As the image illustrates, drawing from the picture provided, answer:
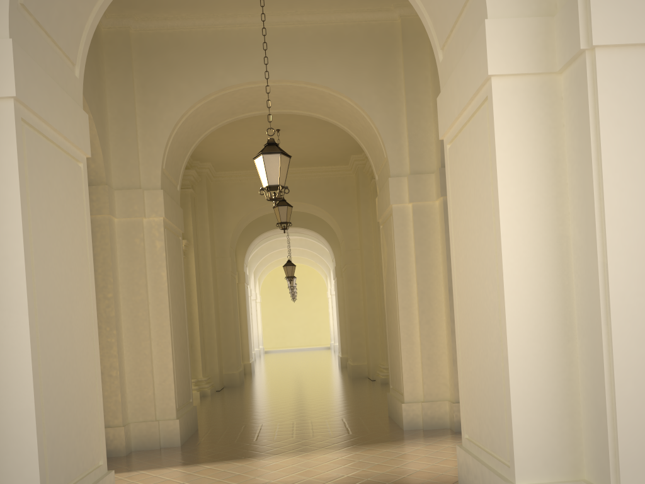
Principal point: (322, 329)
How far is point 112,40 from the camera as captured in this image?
332 inches

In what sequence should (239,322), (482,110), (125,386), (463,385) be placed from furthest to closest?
(239,322), (125,386), (463,385), (482,110)

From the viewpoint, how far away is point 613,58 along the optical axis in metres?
3.88

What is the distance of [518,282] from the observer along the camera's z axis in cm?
426

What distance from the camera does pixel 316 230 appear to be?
2168 cm

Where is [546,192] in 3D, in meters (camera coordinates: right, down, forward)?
(1.73, -1.06, 4.27)

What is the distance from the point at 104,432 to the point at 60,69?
3.42m

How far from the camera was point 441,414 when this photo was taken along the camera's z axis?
866 cm

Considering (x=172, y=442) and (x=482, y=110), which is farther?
(x=172, y=442)

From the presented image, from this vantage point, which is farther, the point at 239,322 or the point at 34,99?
the point at 239,322

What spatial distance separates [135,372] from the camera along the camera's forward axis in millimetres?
8487

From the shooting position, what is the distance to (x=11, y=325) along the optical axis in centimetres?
410

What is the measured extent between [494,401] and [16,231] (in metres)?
3.98

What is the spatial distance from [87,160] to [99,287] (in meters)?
1.86

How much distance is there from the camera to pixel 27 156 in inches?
167

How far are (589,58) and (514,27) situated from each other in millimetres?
653

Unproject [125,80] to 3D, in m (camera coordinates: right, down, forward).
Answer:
(-3.01, -3.81, 8.44)

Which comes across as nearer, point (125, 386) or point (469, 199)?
point (469, 199)

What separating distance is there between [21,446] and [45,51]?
10.8 feet

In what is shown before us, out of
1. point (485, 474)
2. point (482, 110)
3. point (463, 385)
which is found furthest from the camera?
point (463, 385)

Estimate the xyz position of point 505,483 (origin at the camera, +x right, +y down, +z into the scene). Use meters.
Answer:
(1.45, 1.21, 4.36)

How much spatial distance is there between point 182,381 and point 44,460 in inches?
198

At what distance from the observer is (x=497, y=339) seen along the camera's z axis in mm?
4475
